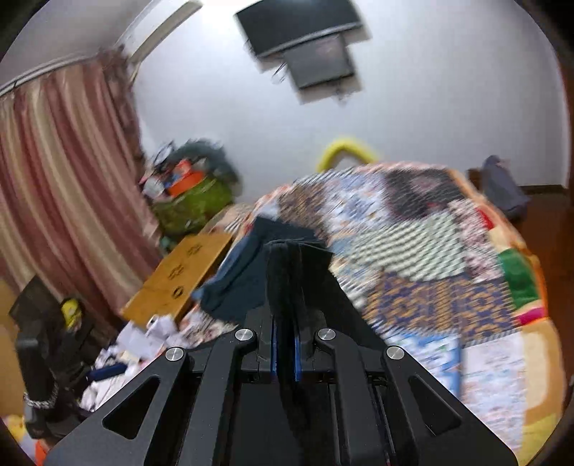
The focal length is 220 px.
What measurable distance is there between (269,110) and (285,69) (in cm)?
32.2

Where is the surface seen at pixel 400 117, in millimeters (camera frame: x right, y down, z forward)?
(749, -754, 1090)

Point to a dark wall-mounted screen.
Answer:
[301, 32]

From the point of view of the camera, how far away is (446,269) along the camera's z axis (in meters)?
0.346

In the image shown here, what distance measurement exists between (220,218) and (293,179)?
709mm

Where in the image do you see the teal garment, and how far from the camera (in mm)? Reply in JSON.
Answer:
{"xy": [236, 283], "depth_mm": 543}

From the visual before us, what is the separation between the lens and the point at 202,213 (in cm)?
155.2

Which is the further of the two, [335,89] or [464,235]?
[335,89]

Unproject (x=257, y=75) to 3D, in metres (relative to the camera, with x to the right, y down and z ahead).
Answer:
(-0.156, -1.096, 1.208)

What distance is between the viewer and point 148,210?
5.578 ft

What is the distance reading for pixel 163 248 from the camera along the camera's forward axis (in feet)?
5.615

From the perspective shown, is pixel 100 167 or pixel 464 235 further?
pixel 100 167

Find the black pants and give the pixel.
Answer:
[283,394]

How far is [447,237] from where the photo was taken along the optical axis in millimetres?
395

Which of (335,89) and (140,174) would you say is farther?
(140,174)

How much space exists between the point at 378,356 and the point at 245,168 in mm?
1770

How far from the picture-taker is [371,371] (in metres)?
0.063

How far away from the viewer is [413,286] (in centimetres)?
36.1

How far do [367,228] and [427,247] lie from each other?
178mm

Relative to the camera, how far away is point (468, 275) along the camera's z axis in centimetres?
29.7
